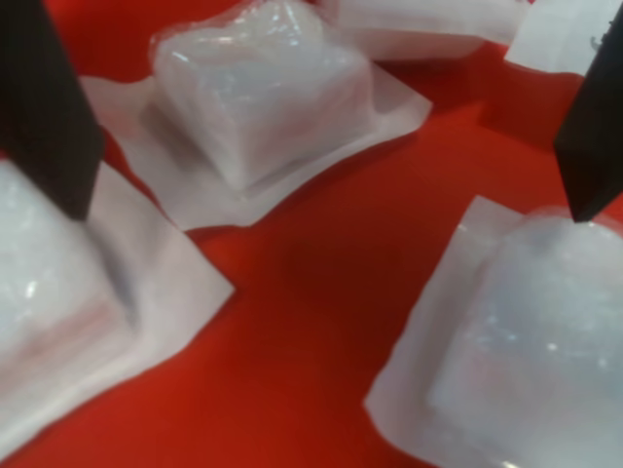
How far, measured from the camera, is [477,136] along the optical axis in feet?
0.576

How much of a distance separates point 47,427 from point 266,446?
0.045 m

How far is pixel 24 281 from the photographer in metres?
0.115

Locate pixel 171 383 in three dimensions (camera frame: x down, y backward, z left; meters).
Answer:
(0.034, -0.130, 0.031)

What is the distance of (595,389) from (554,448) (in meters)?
0.015

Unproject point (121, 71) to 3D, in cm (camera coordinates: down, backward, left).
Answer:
(-5.1, -19.4, 6.2)

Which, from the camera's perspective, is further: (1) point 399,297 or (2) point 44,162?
(1) point 399,297

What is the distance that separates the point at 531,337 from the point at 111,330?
0.084 meters

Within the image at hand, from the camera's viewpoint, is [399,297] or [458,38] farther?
[458,38]

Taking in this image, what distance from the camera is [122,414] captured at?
0.126 metres

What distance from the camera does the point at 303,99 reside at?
0.152 metres

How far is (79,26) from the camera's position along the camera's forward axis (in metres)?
0.209

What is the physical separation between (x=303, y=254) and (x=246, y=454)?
5.0cm

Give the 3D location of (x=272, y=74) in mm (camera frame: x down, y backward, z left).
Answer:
(-39, -153, 10)

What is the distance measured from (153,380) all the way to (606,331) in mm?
92

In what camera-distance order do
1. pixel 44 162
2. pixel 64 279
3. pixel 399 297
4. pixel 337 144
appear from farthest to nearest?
pixel 337 144, pixel 399 297, pixel 64 279, pixel 44 162

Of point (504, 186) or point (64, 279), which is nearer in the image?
point (64, 279)

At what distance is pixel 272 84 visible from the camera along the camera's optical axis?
15.1 cm

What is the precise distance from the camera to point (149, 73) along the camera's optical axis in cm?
19.3

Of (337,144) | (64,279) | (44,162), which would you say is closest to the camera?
(44,162)

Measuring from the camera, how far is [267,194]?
0.157 m

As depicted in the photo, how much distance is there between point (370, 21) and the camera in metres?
0.158

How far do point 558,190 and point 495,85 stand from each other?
0.044 meters
